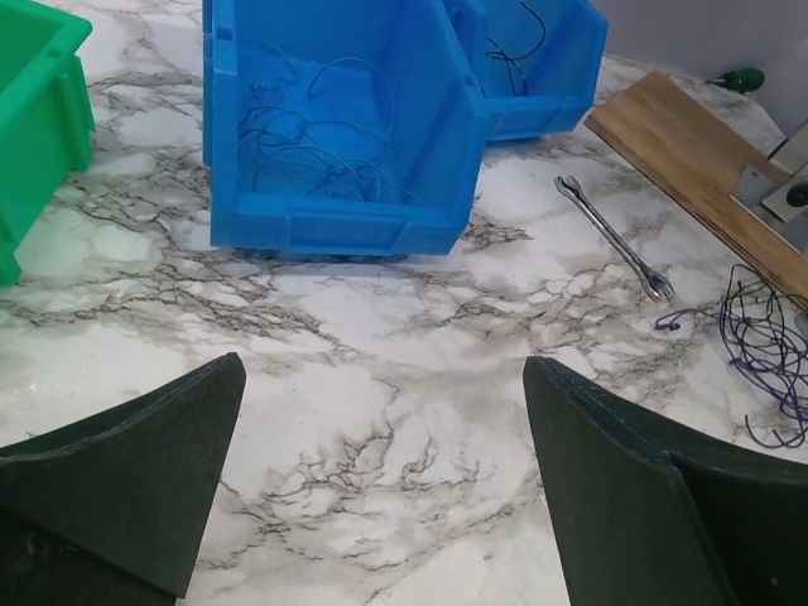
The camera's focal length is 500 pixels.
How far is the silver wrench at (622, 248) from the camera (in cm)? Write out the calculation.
Physical span ≈ 15.1 cm
Opposite edges: (557, 177), (669, 300)
Span in pixels = √((669 - 557)² + (300 - 177)²) = 166 px
Distance = focal length × physical span / span in pixels = 500 × 15.1 / 166 = 45.5 cm
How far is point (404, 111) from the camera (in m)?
0.373
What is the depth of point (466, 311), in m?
0.350
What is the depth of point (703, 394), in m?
0.389
